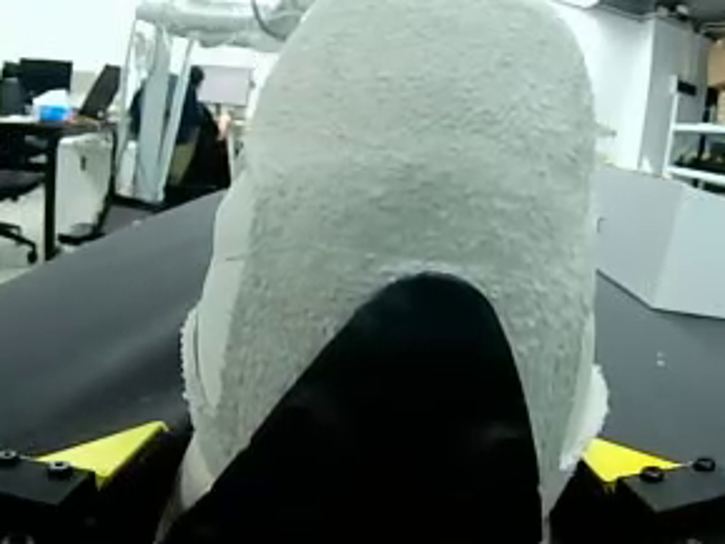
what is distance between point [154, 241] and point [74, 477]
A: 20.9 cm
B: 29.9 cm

B

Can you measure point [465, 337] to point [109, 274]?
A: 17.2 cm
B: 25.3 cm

B

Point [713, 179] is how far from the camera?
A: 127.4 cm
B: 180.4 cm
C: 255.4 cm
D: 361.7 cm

D

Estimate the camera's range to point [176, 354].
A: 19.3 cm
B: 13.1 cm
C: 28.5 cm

A

